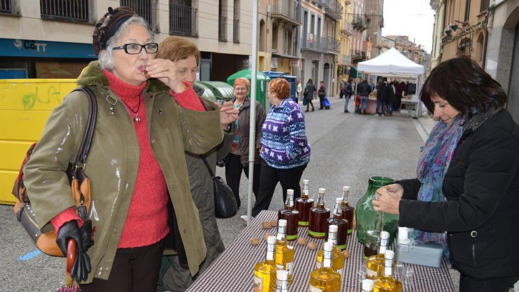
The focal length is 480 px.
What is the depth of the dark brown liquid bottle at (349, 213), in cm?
277.1
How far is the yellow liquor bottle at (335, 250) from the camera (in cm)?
194.7
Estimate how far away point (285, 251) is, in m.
2.068
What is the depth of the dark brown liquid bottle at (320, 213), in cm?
266.0
